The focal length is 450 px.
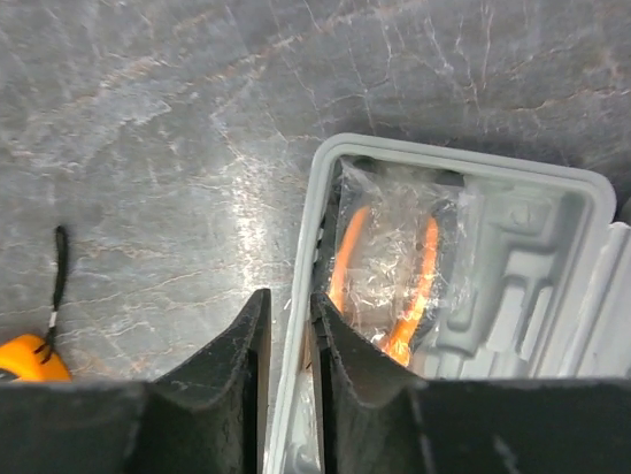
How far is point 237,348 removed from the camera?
95mm

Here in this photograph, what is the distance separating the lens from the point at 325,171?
19.1cm

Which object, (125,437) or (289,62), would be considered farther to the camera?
(289,62)

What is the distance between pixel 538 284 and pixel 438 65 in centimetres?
10.5

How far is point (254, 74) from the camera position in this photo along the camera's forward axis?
0.686 feet

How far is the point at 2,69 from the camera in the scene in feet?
0.739

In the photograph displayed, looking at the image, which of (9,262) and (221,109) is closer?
(221,109)

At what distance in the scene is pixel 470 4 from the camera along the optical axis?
0.190 metres

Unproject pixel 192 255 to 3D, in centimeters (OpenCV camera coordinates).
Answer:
(-6.6, 1.0, 23.7)

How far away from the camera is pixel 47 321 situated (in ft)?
0.856

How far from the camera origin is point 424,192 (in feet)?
0.614

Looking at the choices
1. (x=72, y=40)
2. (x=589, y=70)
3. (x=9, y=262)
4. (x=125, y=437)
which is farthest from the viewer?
(x=9, y=262)

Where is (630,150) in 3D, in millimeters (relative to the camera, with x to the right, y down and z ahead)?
(133, -37, 196)

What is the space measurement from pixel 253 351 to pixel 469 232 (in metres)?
0.127

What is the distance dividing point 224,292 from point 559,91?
182mm

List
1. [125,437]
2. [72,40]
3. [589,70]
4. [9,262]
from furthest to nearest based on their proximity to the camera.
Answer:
1. [9,262]
2. [72,40]
3. [589,70]
4. [125,437]

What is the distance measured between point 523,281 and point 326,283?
8.7 cm

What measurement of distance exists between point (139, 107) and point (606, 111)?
0.211 meters

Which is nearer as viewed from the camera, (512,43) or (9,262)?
(512,43)

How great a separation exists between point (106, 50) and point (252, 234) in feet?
0.375

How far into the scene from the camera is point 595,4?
0.606 ft

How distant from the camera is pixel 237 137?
218 millimetres

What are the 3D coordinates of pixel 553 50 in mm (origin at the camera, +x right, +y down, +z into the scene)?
(98, -77, 191)
